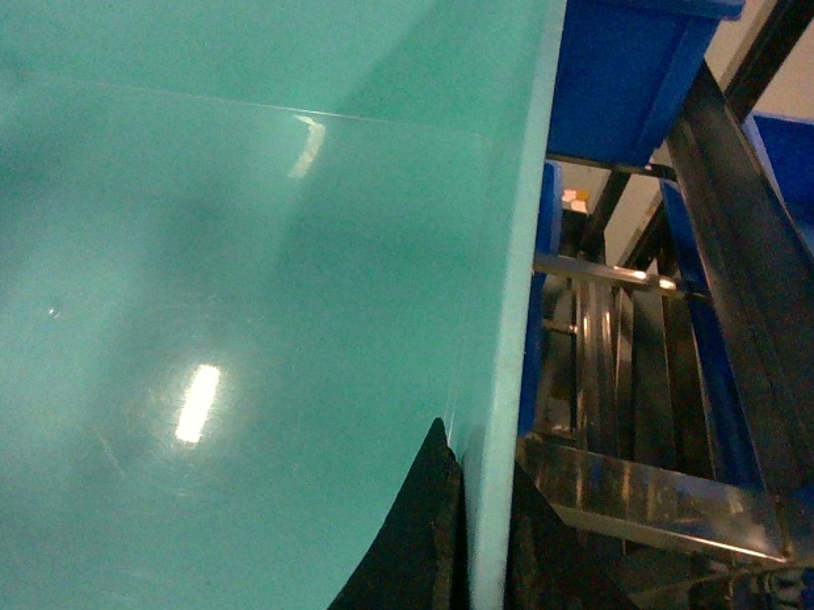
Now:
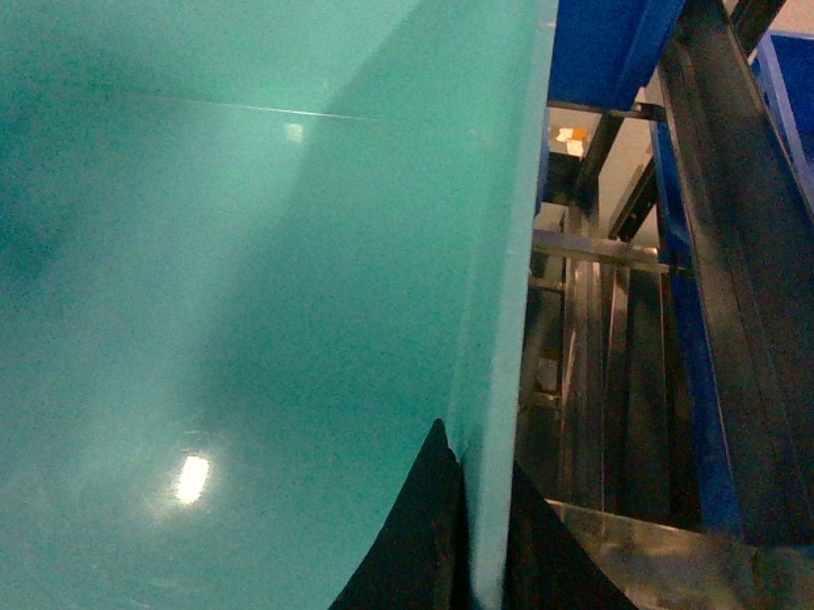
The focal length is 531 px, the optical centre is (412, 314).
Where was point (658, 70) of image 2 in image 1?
[666, 138]
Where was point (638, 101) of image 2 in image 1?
[650, 162]
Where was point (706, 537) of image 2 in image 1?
[734, 488]
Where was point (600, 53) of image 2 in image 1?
[616, 123]
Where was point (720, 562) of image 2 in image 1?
[748, 510]
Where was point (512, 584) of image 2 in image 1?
on the gripper
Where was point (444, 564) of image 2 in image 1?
on the gripper
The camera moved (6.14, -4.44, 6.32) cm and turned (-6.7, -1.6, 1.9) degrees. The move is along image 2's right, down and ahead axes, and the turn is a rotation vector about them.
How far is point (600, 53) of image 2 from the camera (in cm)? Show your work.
In image 1: (616, 123)
Lens distortion: small
With the camera's turn undone = (616, 123) rotated by (6.7, 1.6, -1.9) degrees = (637, 39)
Disparity in x = 637 - 600 = 37 px
Pixels from centre = 637 - 412 = 225 px
Depth = (focal length * move right - pixels from centre * move ahead) / disparity = (531 * 6.14 - 225 * 6.32) / 37 = (3260.34 - 1422) / 37 = 1838.34 / 37 = 49.7 cm
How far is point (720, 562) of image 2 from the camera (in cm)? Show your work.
In image 1: (748, 510)
Lens distortion: small
With the camera's turn undone = (748, 510) rotated by (6.7, 1.6, -1.9) degrees = (762, 434)
Disparity in y = 434 - 562 = -128 px
Pixels from centre = 434 - 314 = 120 px
Depth = (focal length * move down - pixels from centre * move ahead) / disparity = (531 * (-4.44) - 120 * 6.32) / (-128) = (-2357.64 - 758.4) / (-128) = -3116.04 / (-128) = 24.3 cm
